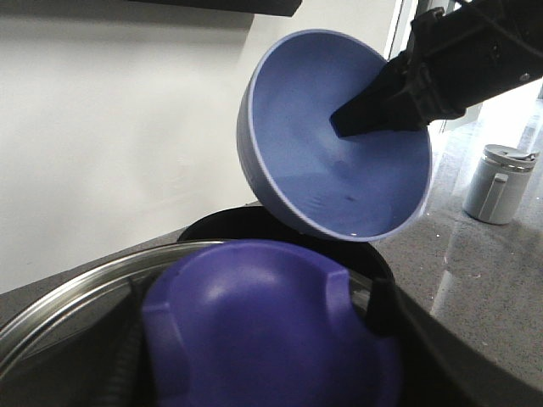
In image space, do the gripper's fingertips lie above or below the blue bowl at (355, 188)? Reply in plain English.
In the image, the gripper's fingertips are below the blue bowl at (355, 188).
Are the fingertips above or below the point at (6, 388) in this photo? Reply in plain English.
In the photo, the fingertips are above the point at (6, 388).
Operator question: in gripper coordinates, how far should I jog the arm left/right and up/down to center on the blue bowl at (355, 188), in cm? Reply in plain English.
The sideways and vertical offset from the gripper's axis to the blue bowl at (355, 188) is 6.6 centimeters right and 4.1 centimeters down.
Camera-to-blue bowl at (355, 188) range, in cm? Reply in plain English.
The blue bowl at (355, 188) sits 31.8 centimeters from the camera.
